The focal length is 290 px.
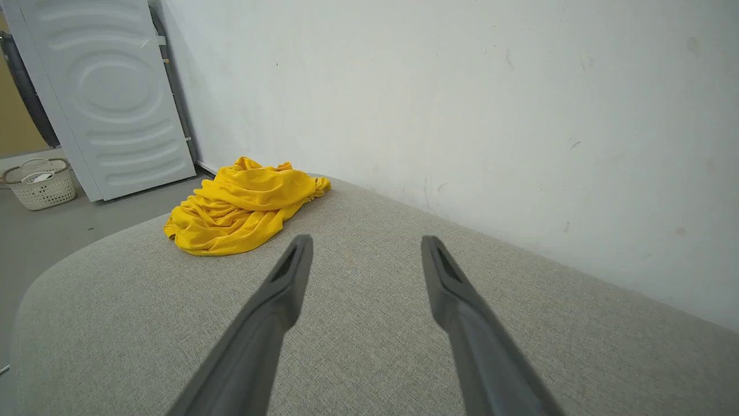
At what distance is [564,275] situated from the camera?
34.0 cm

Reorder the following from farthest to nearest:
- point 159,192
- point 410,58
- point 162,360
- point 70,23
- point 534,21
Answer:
point 159,192
point 70,23
point 410,58
point 534,21
point 162,360

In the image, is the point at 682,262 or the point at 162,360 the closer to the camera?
the point at 162,360

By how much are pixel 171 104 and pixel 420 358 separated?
158.6cm

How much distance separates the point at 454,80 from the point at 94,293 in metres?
0.580

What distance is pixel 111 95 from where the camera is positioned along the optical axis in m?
1.160

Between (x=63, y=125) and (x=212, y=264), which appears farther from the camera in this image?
(x=63, y=125)

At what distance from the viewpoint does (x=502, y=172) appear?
0.482 m

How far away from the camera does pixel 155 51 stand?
121.1 cm

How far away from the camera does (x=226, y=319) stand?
262 mm

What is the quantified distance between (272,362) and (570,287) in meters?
0.353

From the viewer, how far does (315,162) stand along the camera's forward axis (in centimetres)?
84.8

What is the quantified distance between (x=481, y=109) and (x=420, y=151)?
0.146m

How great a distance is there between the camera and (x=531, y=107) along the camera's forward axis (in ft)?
1.373

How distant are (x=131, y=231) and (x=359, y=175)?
0.474m

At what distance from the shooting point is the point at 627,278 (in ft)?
1.319

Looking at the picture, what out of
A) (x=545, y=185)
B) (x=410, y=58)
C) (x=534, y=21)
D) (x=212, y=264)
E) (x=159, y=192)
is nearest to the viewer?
(x=212, y=264)

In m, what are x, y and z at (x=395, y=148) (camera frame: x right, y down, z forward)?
(0.062, -0.127, 0.624)

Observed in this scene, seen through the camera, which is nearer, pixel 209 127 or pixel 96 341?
pixel 96 341

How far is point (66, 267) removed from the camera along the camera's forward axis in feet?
1.196

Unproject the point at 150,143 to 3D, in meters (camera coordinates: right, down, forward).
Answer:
(-1.023, -0.298, 1.323)

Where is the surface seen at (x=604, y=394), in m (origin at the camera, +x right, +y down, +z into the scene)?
(0.173, 0.137, 0.198)

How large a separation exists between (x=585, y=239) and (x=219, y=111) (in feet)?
4.325
